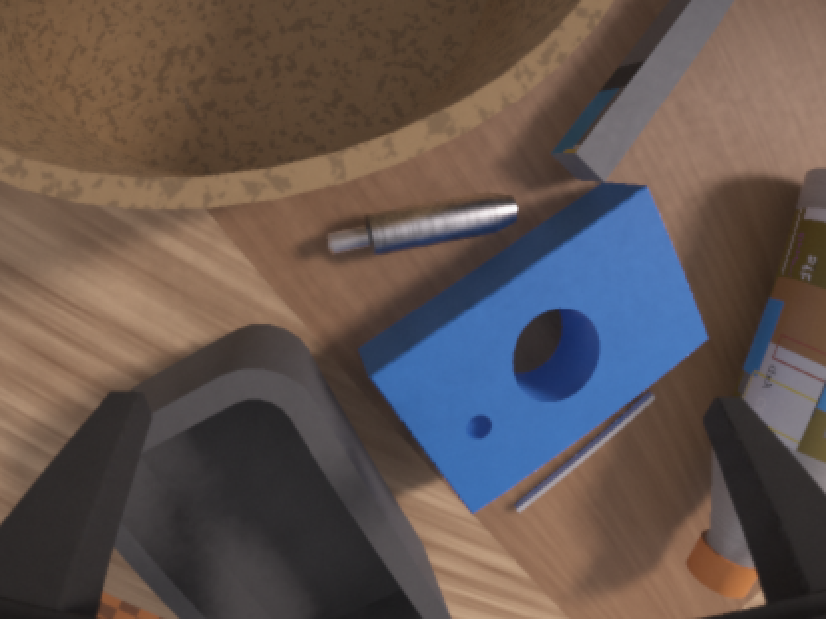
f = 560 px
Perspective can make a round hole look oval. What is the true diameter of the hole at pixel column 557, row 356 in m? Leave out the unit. 0.027
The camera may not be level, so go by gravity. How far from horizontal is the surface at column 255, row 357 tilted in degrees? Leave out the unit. 90
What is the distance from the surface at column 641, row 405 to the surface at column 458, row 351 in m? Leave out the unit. 0.082
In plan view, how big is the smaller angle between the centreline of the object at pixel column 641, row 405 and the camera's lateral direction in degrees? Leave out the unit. 38
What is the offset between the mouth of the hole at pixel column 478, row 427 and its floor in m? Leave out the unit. 0.004
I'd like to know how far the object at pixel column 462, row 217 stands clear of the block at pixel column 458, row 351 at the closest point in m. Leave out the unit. 0.007
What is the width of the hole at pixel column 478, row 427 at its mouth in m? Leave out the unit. 0.007
